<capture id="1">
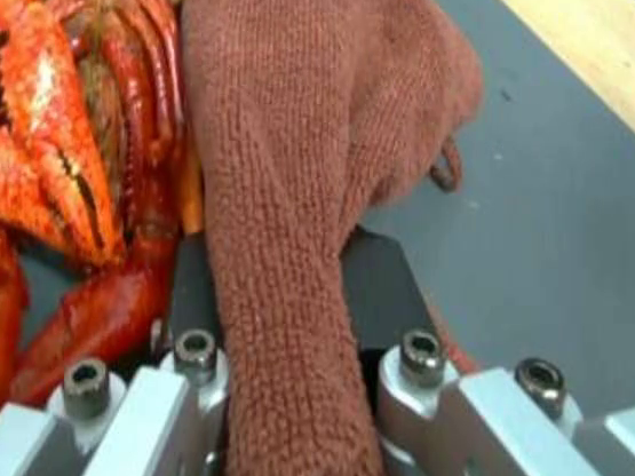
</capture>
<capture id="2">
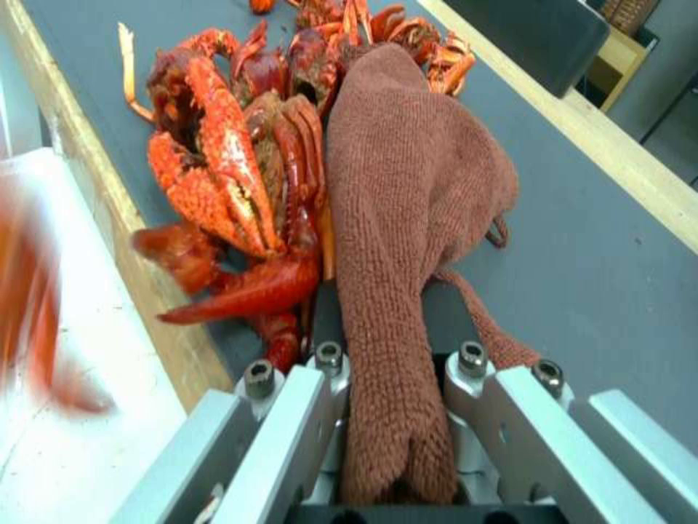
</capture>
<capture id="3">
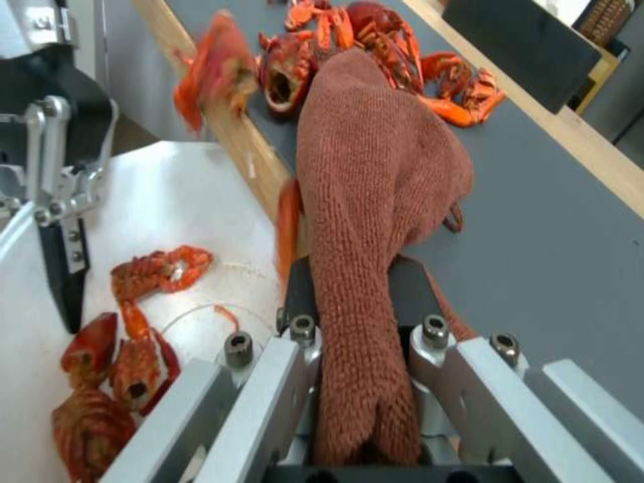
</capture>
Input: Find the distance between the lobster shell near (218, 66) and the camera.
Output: 0.171 meters.
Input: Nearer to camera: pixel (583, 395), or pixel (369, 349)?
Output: Pixel (583, 395).
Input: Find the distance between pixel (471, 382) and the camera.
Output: 0.072 meters.
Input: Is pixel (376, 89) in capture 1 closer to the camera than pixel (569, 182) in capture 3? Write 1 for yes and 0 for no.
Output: 1
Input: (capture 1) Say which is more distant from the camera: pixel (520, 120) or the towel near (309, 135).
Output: Pixel (520, 120).
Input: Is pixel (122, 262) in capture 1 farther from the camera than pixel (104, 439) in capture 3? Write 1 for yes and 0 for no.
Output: 0
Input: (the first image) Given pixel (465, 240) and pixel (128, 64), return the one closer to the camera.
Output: Pixel (128, 64).
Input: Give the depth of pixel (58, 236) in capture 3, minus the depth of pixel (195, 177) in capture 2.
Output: 0.097 meters.
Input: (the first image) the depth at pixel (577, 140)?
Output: 0.282 meters.
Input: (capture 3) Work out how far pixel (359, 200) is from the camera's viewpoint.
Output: 0.112 meters.
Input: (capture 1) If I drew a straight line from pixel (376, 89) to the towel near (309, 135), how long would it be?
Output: 0.032 meters.
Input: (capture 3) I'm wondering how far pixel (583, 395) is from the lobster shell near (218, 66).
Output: 0.177 meters.
